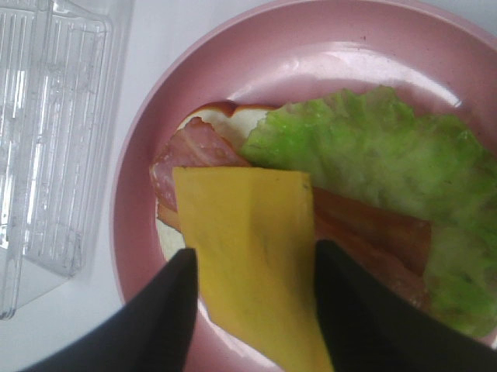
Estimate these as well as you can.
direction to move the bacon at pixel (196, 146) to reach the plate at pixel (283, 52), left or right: right
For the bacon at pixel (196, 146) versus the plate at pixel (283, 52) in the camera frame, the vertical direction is down.
